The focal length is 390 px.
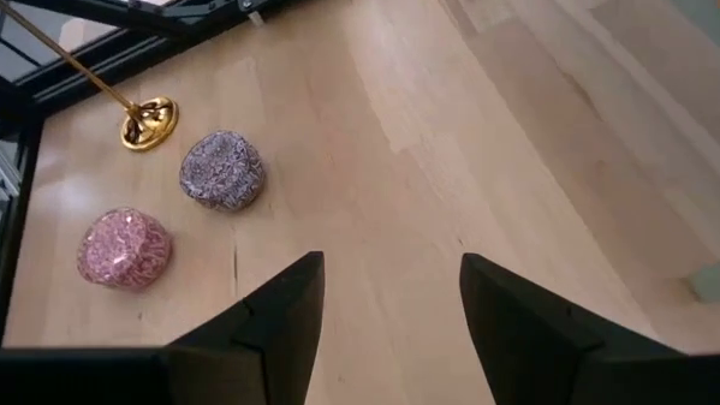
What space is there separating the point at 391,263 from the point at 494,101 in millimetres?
148

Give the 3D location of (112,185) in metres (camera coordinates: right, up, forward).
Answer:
(-0.244, 0.016, 0.381)

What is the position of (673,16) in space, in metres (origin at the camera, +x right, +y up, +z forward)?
(0.231, 0.137, 0.285)

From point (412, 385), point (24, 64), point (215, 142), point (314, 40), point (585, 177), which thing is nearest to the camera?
point (412, 385)

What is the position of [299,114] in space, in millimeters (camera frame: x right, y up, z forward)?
(-54, 79, 349)

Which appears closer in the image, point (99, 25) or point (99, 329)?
point (99, 329)

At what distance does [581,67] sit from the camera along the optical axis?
11.37 inches

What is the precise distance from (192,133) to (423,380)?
30.4 cm

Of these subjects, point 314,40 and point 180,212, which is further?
point 314,40

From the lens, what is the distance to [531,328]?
7.0cm

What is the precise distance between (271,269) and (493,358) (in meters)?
0.226

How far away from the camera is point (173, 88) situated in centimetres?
42.0

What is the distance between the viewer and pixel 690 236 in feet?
0.726

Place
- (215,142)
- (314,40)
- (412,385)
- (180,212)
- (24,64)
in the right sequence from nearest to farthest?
(412,385) < (215,142) < (180,212) < (314,40) < (24,64)

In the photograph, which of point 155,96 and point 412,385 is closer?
point 412,385

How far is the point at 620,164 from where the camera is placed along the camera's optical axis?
250mm

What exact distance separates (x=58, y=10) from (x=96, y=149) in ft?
0.447

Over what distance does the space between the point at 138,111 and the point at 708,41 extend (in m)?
0.487

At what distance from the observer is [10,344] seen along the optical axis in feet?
1.092

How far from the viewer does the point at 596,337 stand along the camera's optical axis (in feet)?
0.203

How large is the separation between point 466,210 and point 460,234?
0.018 meters

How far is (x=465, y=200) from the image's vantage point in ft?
0.885

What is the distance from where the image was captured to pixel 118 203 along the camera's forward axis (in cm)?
36.7
